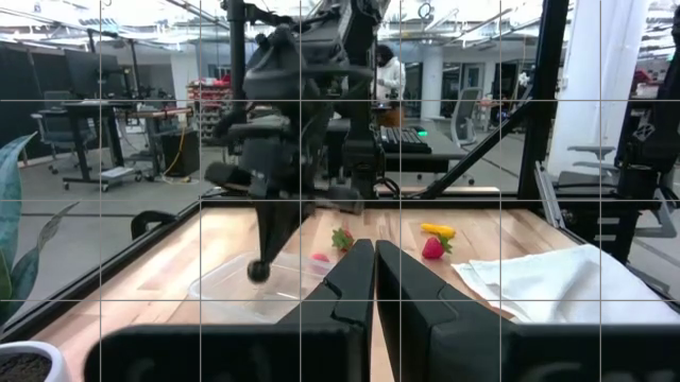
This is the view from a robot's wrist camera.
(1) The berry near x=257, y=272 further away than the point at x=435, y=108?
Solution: no
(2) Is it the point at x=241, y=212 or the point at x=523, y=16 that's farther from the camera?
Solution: the point at x=523, y=16
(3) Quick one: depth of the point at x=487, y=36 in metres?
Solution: 4.72 meters
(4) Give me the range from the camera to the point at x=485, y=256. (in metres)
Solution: 0.59 meters
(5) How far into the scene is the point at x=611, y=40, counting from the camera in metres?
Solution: 2.86 meters
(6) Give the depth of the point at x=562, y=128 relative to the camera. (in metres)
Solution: 3.23 meters
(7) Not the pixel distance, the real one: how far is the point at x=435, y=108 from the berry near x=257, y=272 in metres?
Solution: 4.86 meters
